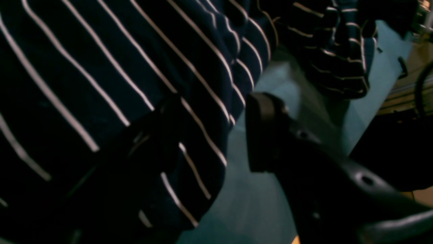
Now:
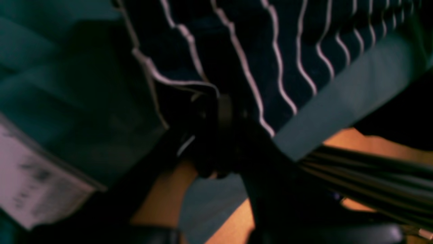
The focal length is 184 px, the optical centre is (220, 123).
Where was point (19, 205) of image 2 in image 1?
out of view
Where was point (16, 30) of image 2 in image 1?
out of view
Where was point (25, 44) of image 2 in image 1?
out of view
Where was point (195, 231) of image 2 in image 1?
out of view
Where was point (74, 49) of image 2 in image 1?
out of view
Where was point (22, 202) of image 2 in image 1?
out of view
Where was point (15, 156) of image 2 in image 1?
out of view
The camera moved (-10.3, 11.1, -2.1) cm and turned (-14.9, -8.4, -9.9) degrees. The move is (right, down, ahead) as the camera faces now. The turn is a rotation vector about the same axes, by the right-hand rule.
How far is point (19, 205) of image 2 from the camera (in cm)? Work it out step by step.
Match in image 1: out of view, so can't triangulate
Depth by eye ≈ 11.7 cm
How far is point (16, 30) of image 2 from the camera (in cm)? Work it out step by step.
Match in image 1: out of view, so can't triangulate
Depth by eye ≈ 12.5 cm
